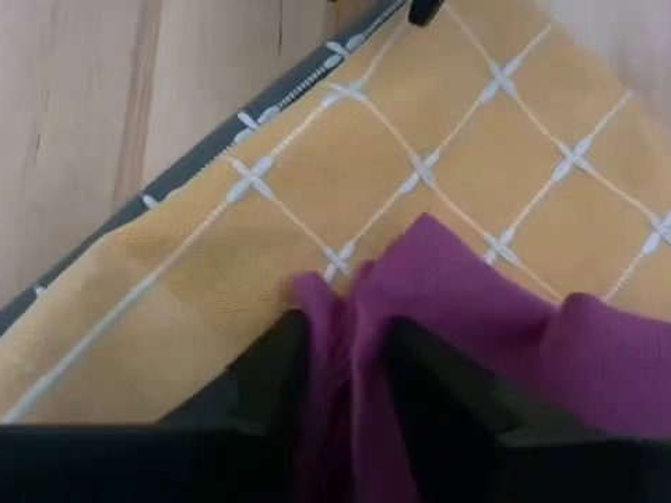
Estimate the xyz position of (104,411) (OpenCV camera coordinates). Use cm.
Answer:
(-4.6, 3.2, 8.6)

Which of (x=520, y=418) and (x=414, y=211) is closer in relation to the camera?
(x=520, y=418)

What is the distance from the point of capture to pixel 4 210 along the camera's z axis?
0.368 ft

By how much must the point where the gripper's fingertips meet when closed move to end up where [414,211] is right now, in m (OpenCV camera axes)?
(0.016, -0.029, 0.004)

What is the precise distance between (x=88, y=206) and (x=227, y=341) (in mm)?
58

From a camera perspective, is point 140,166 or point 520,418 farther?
point 140,166

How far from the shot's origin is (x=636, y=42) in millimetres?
175

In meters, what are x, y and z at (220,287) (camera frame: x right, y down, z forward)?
(-0.025, 0.008, 0.098)

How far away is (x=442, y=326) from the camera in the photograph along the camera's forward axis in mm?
103

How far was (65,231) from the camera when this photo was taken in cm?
11.6

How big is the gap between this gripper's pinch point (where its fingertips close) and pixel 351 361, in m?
0.012

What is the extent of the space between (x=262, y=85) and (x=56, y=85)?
0.185 ft

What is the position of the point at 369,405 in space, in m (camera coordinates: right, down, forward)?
(0.007, 0.033, 0.098)

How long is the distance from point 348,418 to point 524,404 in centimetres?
4.3

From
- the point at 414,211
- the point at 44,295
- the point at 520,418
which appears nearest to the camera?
the point at 520,418

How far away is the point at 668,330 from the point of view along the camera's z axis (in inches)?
3.95

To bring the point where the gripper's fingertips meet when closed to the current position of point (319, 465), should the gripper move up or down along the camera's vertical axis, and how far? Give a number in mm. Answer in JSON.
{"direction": "down", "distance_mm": 27}

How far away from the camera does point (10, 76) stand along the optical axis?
11.5cm

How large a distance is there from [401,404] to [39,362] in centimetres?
7.4

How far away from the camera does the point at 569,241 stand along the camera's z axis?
0.124 m

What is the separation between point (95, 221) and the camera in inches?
4.65

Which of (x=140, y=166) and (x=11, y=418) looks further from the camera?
(x=140, y=166)

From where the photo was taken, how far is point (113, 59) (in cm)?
12.3

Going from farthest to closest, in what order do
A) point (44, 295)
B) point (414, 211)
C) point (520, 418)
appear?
point (414, 211)
point (44, 295)
point (520, 418)

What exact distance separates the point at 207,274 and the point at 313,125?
1.72 inches

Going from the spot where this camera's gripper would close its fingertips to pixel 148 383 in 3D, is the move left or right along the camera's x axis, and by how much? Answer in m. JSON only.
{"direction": "left", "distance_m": 0.041}

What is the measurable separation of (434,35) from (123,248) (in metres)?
0.095
